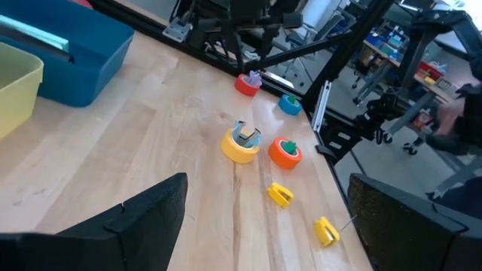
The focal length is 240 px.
> If this image were projected onto a see-through screen, is the yellow bin near (x=20, y=65) on the right or left for viewers on the projector's side?
1) left 2) right
1
> Moving the yellow bin near (x=20, y=65) away from the photo's centre by pushing: which side is the pusher on, right or left?
1) right 2) left
1
